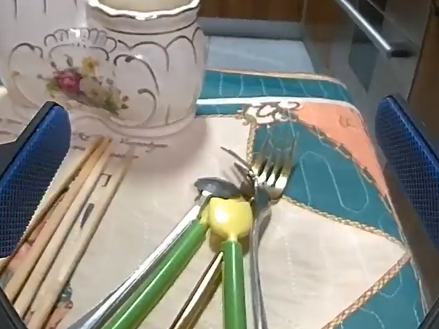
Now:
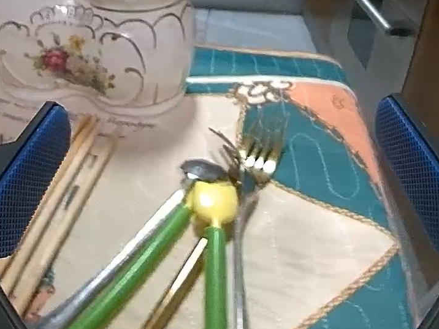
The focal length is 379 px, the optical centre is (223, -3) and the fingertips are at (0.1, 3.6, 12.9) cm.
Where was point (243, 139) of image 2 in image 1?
[253, 157]
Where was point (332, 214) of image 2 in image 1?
[344, 227]
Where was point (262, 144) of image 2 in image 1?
[273, 162]
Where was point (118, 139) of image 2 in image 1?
[131, 159]
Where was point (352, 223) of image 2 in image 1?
[363, 235]
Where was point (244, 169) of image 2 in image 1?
[258, 185]
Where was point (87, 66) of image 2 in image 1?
[101, 88]
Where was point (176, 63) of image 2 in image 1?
[188, 85]
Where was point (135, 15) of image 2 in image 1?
[148, 38]
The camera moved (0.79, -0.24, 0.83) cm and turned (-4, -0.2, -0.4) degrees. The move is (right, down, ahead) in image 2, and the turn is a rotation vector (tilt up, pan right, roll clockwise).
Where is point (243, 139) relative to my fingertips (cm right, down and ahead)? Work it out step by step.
Match in image 1: (253, 157)
Lens distortion: too large to triangulate
Depth by eye ~ 24.6 cm
Right of the camera ~ 1.4 cm
Down from the camera ~ 9.7 cm
Offset = (right, down, depth) - fingertips = (1.4, 9.7, 24.6) - (0.1, 3.6, 12.9) = (1.3, 6.1, 11.7) cm
Would closing now pinch that exact spot? no
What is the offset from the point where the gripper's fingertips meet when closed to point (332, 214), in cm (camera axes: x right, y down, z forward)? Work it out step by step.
Match in image 1: (344, 227)
Lens distortion: too large to triangulate
Depth by eye ~ 18.1 cm
Right of the camera ~ 6.2 cm
Down from the camera ~ 12.2 cm
Offset = (right, down, depth) - fingertips = (6.2, 12.2, 18.1) - (0.1, 3.6, 12.9) = (6.1, 8.6, 5.2) cm
Would closing now pinch that exact spot? no
